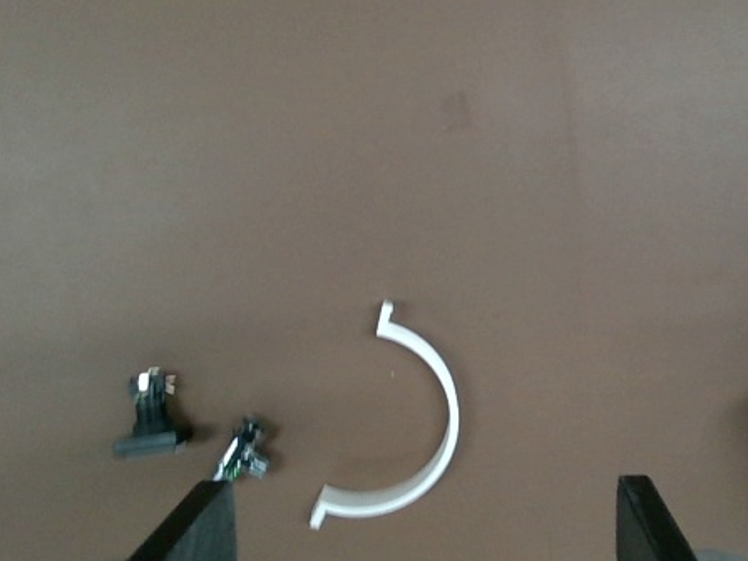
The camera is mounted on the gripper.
Operator: can u tell if the white curved strip near <340, 503> is left or right of gripper
Robot: left
Operator: Tell me the distance between the camera and the white curved strip near <340, 503>.
Robot: roughly 0.533 m
